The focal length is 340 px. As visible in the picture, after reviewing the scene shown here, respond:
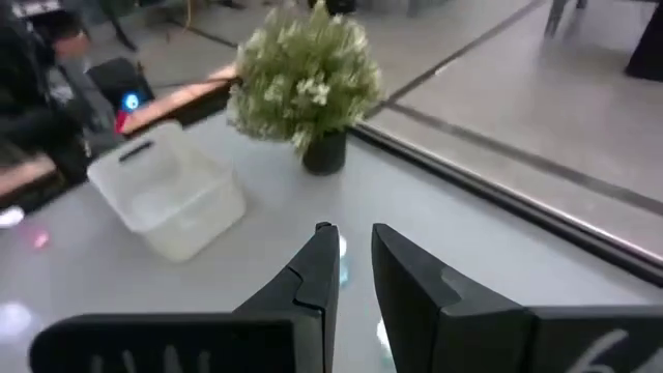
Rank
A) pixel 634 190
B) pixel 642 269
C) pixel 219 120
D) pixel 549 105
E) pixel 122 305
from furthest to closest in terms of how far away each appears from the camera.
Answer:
pixel 549 105 > pixel 634 190 > pixel 219 120 > pixel 122 305 > pixel 642 269

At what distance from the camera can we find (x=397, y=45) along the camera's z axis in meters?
2.770

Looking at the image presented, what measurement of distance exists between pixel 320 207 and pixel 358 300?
14.2 cm

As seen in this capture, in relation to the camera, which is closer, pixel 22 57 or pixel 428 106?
pixel 22 57

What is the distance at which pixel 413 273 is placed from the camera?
7.1 centimetres

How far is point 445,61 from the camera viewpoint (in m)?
2.491

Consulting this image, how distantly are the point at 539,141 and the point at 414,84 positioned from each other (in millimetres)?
893

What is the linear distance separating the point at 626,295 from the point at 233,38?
355.7 centimetres

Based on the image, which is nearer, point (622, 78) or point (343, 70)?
point (343, 70)

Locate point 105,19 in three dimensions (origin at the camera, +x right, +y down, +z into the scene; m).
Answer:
(-2.409, -1.757, 3.559)

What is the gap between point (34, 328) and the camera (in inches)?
14.81

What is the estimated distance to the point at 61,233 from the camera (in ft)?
1.581

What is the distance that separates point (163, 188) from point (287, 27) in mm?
321

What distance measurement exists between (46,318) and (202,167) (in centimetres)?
26.2

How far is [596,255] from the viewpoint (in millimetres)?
341

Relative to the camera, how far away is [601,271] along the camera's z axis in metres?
0.326

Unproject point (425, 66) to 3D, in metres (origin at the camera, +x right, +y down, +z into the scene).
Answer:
(0.705, -0.853, 2.455)

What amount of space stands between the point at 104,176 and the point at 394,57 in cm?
251.4

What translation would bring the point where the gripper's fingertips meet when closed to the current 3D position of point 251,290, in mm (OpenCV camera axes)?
(-98, 101, 263)

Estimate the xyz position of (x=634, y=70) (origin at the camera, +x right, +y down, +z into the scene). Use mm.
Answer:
(1854, -678, 2013)

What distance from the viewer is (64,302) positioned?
15.62 inches

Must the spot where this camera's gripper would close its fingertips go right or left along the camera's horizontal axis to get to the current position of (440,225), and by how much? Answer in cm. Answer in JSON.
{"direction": "right", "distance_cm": 12.2}

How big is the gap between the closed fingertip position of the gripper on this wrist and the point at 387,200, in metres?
0.336

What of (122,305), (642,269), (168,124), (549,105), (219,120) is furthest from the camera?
(549,105)

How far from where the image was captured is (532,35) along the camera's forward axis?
258.4cm

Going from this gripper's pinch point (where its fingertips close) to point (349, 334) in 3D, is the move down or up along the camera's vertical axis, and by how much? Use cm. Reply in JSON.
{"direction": "down", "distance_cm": 12.7}

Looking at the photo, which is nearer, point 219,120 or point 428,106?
point 219,120
